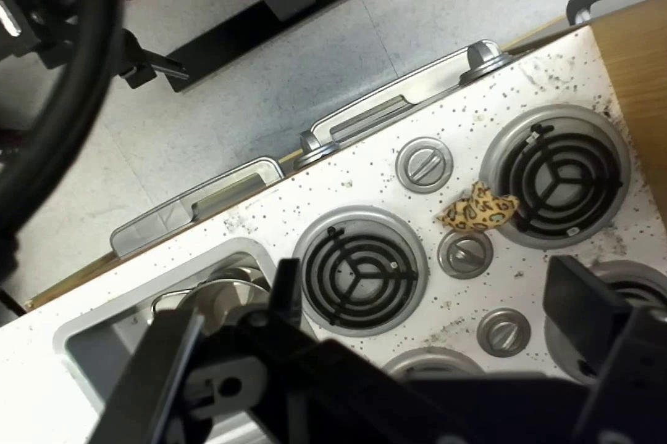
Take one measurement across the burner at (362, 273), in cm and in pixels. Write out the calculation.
True span ≈ 13.1 cm
Endpoints: (350, 206), (374, 334)
Span in pixels = sqrt((374 - 350)^2 + (334 - 206)^2) = 130 px
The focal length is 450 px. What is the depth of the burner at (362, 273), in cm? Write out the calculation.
Depth = focal length * true span / span in pixels = 450 * 13.1 / 130 = 45.3 cm
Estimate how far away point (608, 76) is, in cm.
39.1
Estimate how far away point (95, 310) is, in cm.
46.8
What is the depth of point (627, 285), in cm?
40.5
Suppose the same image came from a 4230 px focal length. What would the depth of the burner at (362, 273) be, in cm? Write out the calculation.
Depth = focal length * true span / span in pixels = 4230 * 13.1 / 130 = 426.3 cm
